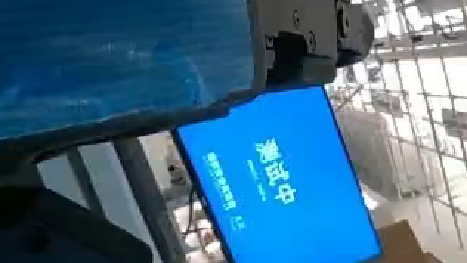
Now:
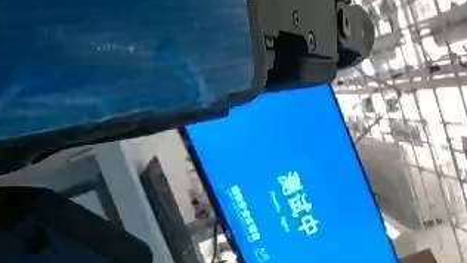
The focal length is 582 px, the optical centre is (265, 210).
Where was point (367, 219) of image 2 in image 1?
[345, 190]
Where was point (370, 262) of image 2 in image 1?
[347, 233]
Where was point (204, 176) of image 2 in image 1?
[180, 143]
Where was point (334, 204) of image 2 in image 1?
[314, 175]
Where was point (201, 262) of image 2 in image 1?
[176, 229]
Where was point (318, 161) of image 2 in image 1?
[297, 130]
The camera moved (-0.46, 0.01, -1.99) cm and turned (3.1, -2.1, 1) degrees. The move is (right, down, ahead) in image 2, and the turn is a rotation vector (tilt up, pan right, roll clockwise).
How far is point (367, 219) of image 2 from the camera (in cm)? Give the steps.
Match in image 1: (345, 190)
Lens distortion: small
Corrected for the turn = (345, 190) rotated by (-3.1, 2.1, -1) degrees = (367, 220)
Parallax in y = 220 - 219 = 1 px, too small to triangulate
Estimated depth ≈ 130.5 cm
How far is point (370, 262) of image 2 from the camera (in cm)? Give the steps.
Match in image 1: (347, 233)
Lens distortion: small
Corrected for the turn = (347, 233) rotated by (-3.1, 2.1, -1) degrees = (370, 263)
Parallax in y = 263 - 262 = 1 px, too small to triangulate
Estimated depth ≈ 132.0 cm
